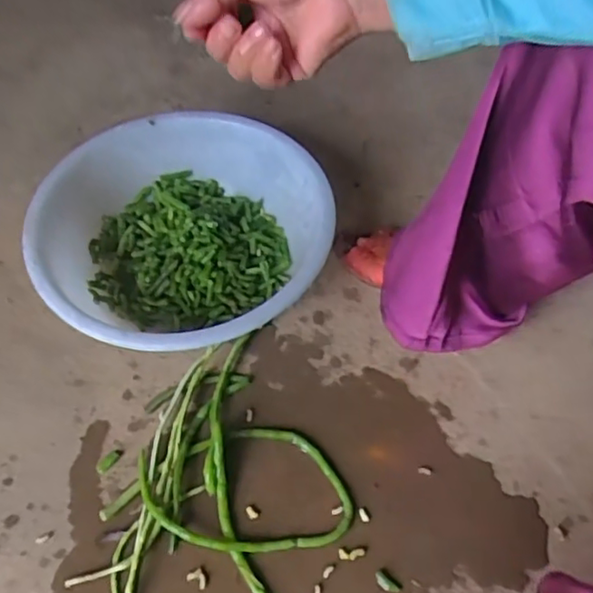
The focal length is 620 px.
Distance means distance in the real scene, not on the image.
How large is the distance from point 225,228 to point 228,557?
0.40 meters

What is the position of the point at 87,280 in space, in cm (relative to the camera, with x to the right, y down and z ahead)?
(-25.6, -1.9, 76.5)

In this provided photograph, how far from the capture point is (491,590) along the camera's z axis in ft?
1.91

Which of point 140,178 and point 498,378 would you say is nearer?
point 498,378

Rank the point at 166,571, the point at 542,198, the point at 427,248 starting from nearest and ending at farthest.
the point at 542,198, the point at 427,248, the point at 166,571

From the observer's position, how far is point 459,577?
592mm

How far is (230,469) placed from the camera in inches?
25.26

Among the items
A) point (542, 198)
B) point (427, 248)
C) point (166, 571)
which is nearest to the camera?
point (542, 198)

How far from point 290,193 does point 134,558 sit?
0.45 metres

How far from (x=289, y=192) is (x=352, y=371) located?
242 millimetres

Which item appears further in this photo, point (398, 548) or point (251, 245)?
point (251, 245)

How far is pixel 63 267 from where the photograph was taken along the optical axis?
0.73 m

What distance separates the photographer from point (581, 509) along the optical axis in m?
0.62

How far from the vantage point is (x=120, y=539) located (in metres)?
0.61

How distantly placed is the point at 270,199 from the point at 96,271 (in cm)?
24.3

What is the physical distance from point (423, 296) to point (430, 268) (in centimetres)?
3.2

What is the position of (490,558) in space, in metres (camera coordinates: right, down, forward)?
(0.186, 0.252, 0.601)

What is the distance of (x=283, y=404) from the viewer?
2.277 ft

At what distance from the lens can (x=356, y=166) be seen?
35.82 inches

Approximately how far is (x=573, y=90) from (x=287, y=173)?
448mm

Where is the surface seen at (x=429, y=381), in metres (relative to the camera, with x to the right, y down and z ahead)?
(0.152, 0.097, 0.714)

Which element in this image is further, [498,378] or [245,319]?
[498,378]

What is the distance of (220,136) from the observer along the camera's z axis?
82.2 centimetres
